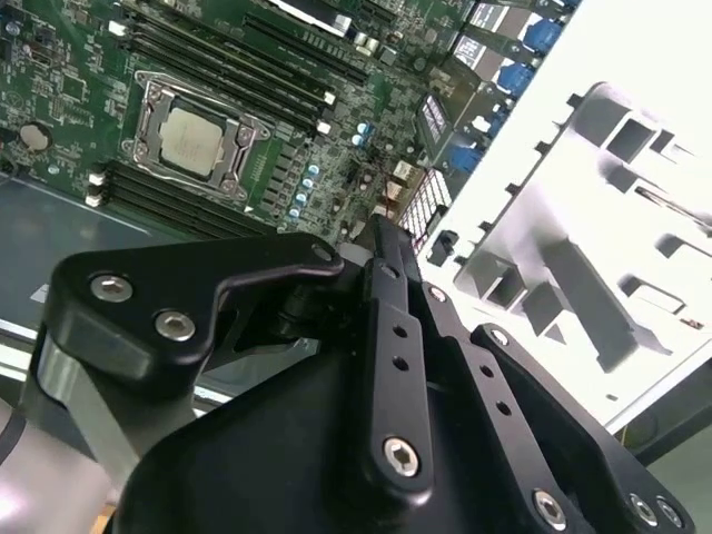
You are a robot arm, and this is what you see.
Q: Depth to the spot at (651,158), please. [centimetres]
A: 34.3 cm
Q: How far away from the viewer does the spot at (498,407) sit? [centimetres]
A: 8.8 cm
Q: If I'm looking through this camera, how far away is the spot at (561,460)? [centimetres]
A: 9.7 cm
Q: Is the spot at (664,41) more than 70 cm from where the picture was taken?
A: no
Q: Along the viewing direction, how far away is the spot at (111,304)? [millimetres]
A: 71 mm
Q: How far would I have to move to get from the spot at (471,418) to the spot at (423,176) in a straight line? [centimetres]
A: 24.5 cm
